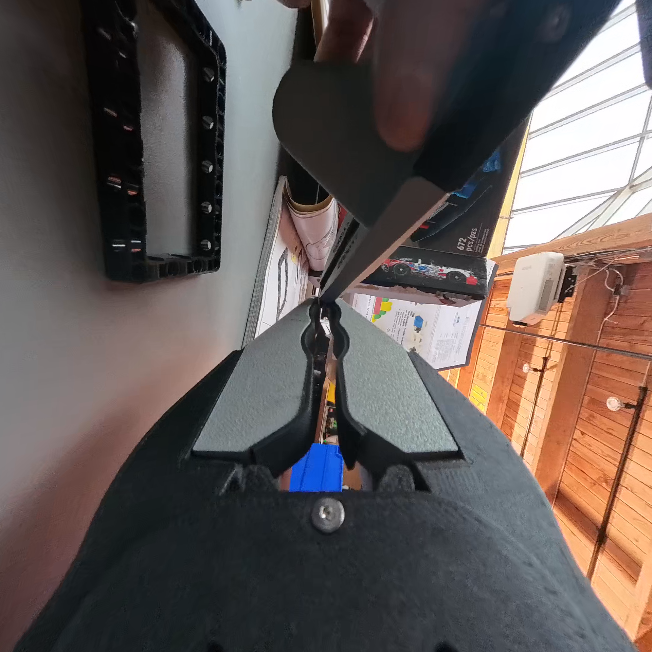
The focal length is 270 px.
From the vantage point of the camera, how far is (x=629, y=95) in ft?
12.021

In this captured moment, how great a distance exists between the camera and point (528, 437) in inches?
147.39

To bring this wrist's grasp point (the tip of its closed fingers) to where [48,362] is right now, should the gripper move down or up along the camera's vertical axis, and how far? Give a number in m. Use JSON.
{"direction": "down", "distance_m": 0.023}

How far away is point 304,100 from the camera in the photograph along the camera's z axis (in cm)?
8.1

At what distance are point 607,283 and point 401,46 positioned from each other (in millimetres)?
3983

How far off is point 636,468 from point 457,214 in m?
3.542

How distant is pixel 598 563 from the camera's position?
101.28 inches

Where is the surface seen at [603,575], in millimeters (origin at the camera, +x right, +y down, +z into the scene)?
(2558, 2292, 2517)

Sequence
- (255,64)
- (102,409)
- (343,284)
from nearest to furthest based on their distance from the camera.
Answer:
1. (102,409)
2. (343,284)
3. (255,64)

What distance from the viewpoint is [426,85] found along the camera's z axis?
6.8 cm

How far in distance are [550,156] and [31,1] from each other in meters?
6.813

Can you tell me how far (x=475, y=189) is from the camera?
0.382 metres

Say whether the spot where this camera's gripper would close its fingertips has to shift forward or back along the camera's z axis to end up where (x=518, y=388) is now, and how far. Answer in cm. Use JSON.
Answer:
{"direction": "forward", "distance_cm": 396.6}

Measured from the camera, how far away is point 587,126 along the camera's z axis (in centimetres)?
418.8

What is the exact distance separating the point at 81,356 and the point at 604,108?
647.1 cm

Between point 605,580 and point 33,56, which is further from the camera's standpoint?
point 605,580

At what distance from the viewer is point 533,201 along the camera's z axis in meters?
4.978

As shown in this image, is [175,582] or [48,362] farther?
[48,362]

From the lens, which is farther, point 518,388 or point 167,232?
point 518,388

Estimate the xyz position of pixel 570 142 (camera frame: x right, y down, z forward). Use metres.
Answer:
(3.953, -2.965, 4.420)

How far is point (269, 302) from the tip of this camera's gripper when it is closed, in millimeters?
87

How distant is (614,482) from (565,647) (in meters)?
3.907

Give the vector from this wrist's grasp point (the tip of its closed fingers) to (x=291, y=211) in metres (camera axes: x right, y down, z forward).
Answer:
(-0.027, -0.077, 0.064)

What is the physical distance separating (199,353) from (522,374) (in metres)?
5.016

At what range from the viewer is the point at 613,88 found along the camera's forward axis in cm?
385.5

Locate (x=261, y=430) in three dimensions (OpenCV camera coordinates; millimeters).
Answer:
(-16, 26, 69)

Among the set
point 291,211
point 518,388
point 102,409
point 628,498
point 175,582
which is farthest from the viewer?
point 518,388
